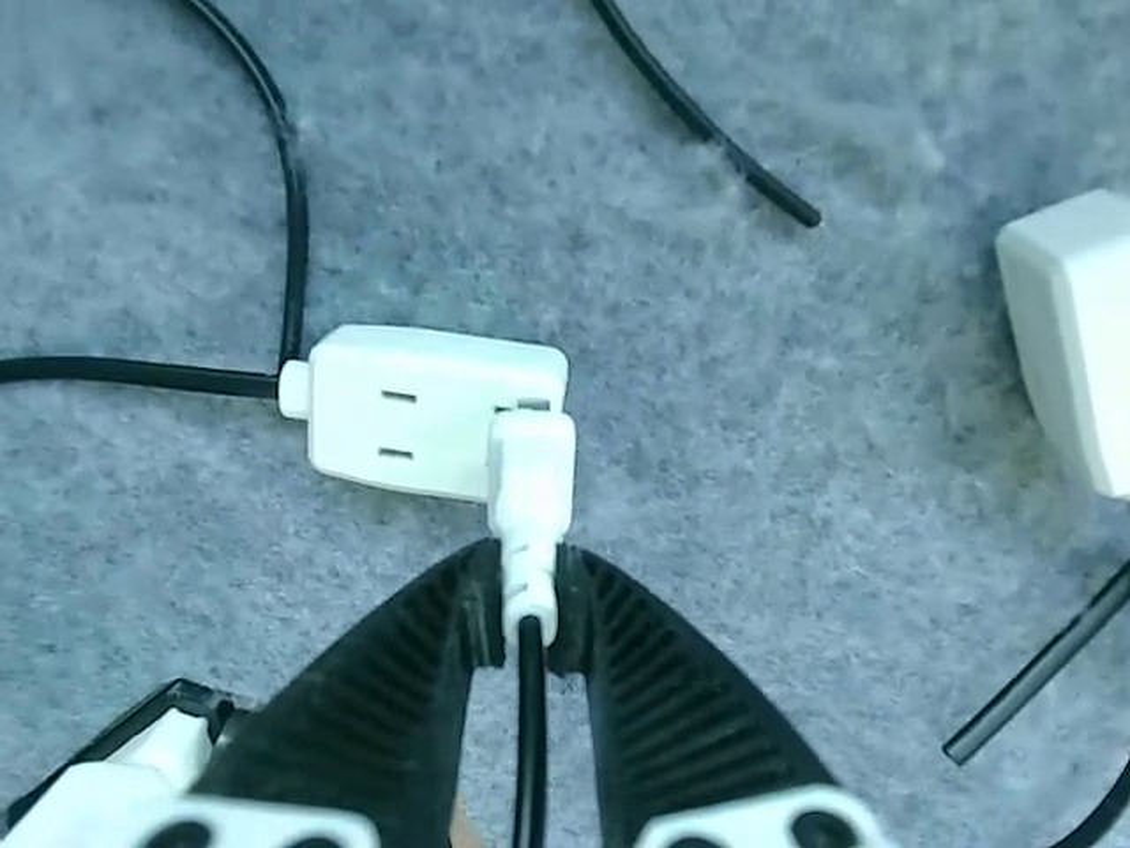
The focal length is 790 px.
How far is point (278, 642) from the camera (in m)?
0.196
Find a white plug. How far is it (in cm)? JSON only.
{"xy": [532, 479], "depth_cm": 13.0}
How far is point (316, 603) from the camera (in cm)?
19.2
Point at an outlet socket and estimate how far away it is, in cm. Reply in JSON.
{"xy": [398, 407], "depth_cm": 15.2}
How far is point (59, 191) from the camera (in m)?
0.160
